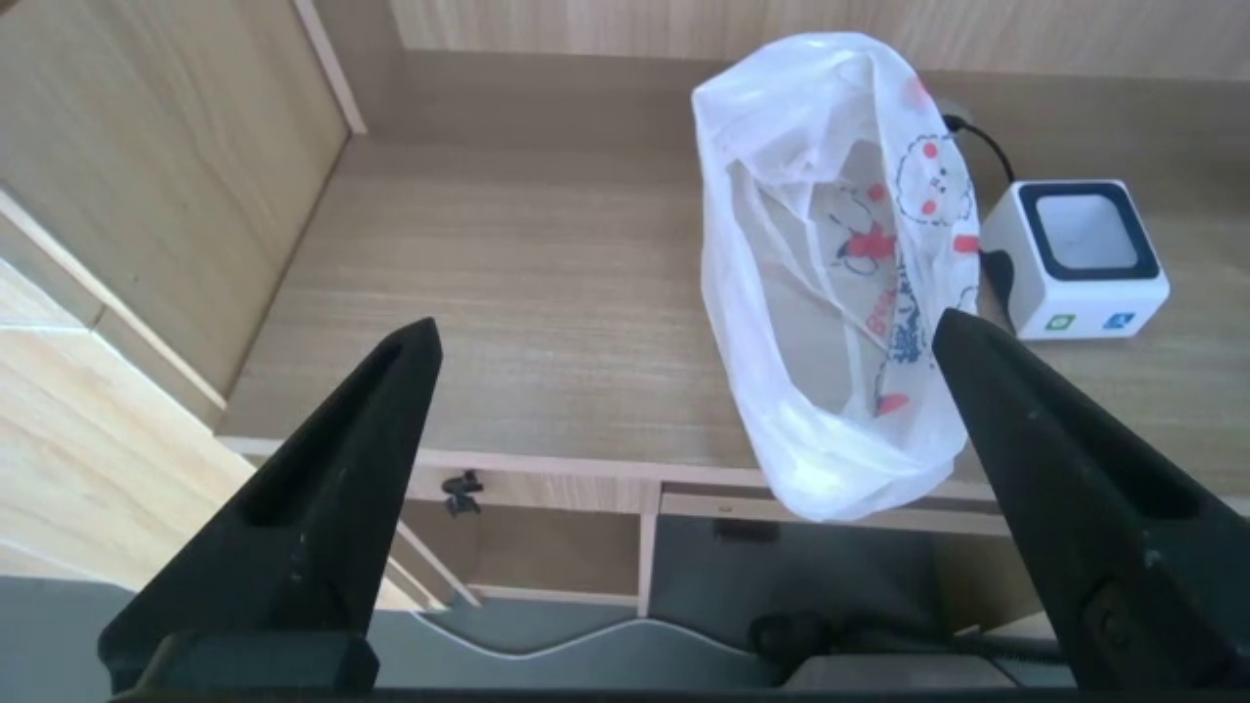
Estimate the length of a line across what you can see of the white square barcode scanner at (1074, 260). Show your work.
Physical size ≈ 12.1 cm
Endpoints: (1073, 183), (1076, 339)
Apparent size = √((1076 − 1073)² + (339 − 183)²) = 156 px
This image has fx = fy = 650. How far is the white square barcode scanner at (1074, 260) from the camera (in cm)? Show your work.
Depth = focal length × physical size / apparent size = 650 × 12.1 / 156 = 50.4 cm
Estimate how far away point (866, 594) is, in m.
1.08
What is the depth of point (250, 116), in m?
0.48
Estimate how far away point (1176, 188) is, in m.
0.60
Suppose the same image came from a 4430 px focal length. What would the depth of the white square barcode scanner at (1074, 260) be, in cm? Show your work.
Depth = focal length × physical size / apparent size = 4430 × 12.1 / 156 = 343.6 cm
